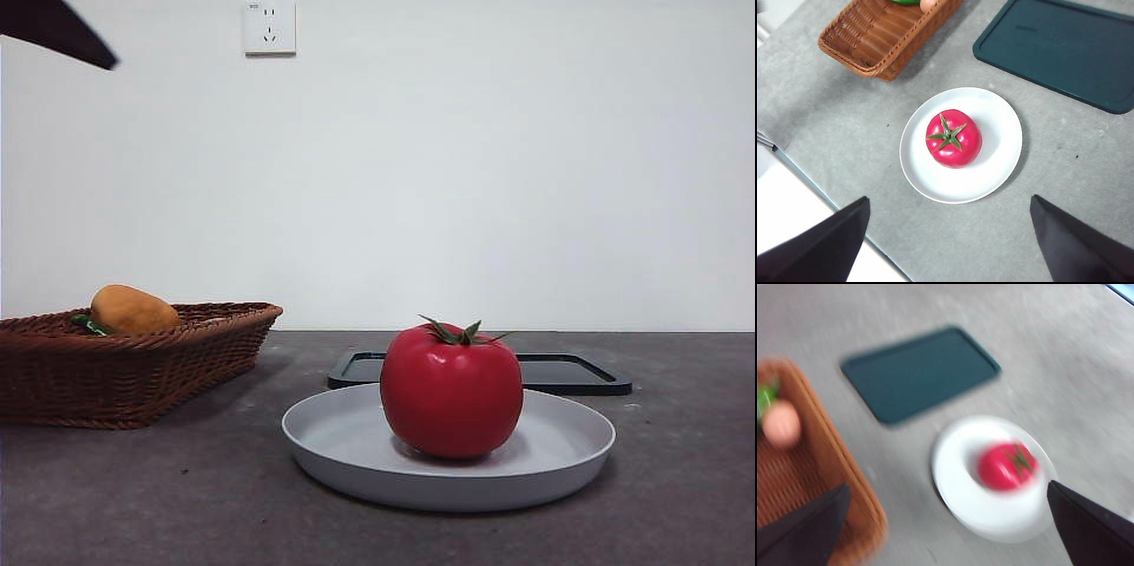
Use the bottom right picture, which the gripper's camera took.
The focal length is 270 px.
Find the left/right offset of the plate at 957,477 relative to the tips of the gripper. Right by 1.0 centimetres
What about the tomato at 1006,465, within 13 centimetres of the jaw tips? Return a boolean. False
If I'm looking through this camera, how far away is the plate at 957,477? Approx. 39.1 centimetres
